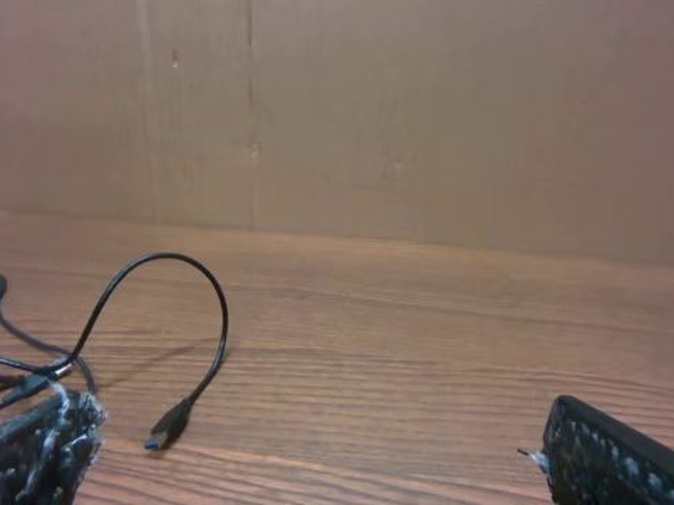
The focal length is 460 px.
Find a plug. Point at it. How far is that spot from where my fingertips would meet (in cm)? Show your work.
Where the fingertips would meet: pixel (324, 417), depth: about 9.5 cm
Plug: pixel (169, 427), depth: about 32.0 cm
Forward = object depth - fingertip depth = 32.0 - 9.5 = 22.5 cm
Right of the fingertips: about -11.0 cm
Down from the fingertips: about 9.0 cm
Total distance = sqrt(forward^2 + right^2 + down^2) = sqrt(22.5^2 + (-11.0)^2 + 9.0^2) = 26.6 cm
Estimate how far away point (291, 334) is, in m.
0.430
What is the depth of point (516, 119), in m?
0.552
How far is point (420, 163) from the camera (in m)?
0.589
